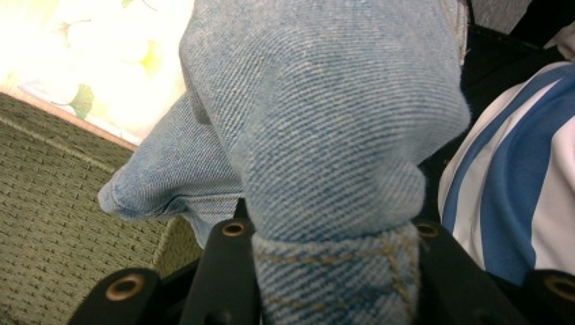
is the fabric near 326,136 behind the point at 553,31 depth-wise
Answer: No
